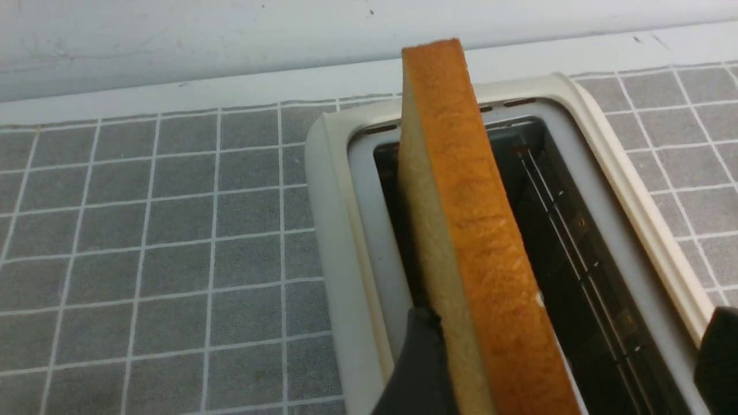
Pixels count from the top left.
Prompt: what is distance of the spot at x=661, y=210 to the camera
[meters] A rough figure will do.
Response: 0.39 m

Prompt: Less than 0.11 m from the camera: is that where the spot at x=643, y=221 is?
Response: no

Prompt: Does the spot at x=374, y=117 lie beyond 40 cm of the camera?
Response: no

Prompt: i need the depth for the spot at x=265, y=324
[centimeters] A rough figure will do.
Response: 34 cm

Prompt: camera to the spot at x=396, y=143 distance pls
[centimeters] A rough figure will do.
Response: 22 cm

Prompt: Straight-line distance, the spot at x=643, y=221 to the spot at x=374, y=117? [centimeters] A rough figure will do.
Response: 11 cm

